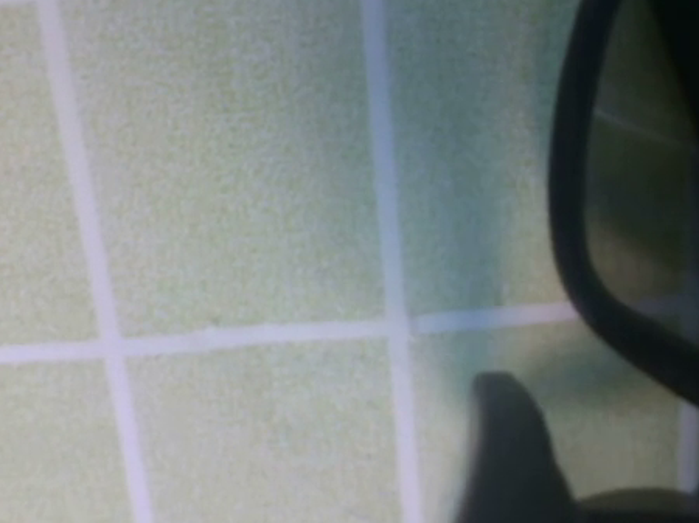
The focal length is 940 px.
the spot at (x=356, y=512) / the spot at (x=507, y=67) distance (m): 0.07
point-to-point distance the spot at (x=66, y=110)–the spot at (x=295, y=162) (m): 0.03
the spot at (x=295, y=162) depth (from camera) (m): 0.13
